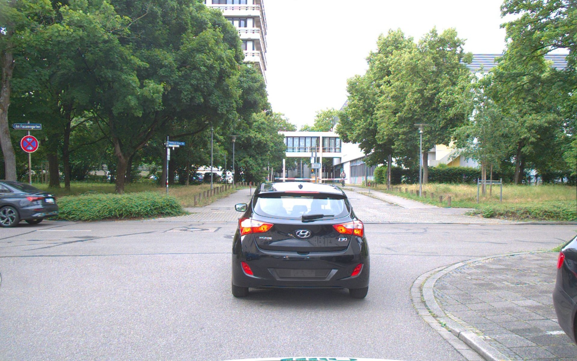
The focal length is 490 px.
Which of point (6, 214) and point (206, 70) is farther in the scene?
point (206, 70)

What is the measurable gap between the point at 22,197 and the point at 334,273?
12576 mm

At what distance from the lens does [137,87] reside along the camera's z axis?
20690 millimetres

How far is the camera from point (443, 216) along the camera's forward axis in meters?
19.9

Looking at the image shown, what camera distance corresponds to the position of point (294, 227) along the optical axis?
18.6 ft

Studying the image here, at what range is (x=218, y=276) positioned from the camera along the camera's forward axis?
7.68 m

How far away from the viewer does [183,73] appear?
895 inches

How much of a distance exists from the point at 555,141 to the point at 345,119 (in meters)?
18.1

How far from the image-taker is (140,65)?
21032 mm

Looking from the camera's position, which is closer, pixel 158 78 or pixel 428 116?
pixel 158 78

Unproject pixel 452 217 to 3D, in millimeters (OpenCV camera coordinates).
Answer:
(6393, 1513, 19467)

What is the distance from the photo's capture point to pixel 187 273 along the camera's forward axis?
7898mm

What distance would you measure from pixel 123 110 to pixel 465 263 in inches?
669

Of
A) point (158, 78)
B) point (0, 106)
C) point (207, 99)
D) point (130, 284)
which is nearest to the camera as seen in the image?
point (130, 284)

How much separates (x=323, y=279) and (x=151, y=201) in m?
14.3

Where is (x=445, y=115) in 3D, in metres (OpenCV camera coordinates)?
(11.18, -4.32, 35.61)

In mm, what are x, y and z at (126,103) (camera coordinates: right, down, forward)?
(-7167, -3048, 20903)

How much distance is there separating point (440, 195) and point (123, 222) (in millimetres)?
15976

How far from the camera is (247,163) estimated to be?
50.0 meters

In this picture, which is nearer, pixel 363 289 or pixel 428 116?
pixel 363 289

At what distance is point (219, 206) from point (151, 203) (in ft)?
17.3

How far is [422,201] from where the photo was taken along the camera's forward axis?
2695 cm

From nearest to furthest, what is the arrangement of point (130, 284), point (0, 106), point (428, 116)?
point (130, 284)
point (0, 106)
point (428, 116)
